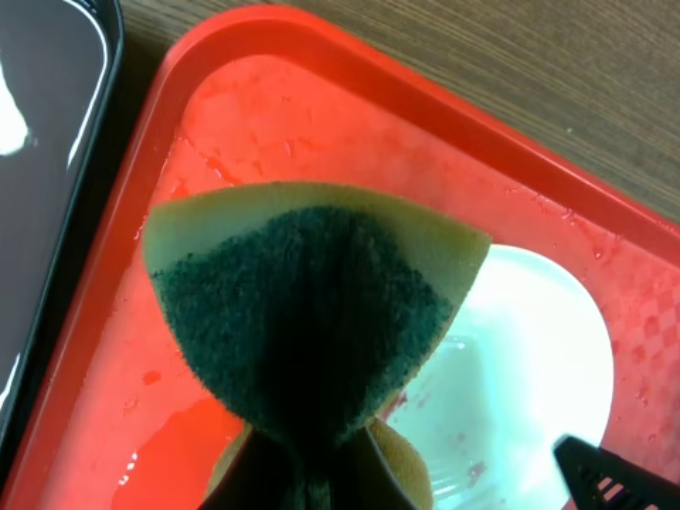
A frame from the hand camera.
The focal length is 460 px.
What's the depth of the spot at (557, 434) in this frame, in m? 0.259 m
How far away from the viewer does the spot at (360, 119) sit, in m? 0.197 m
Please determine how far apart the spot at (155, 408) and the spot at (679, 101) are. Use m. 0.307 m
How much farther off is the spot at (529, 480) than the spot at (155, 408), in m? 0.069 m
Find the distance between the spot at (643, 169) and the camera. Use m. 0.257 m
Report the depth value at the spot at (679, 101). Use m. 0.255 m
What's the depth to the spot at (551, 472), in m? 0.263 m
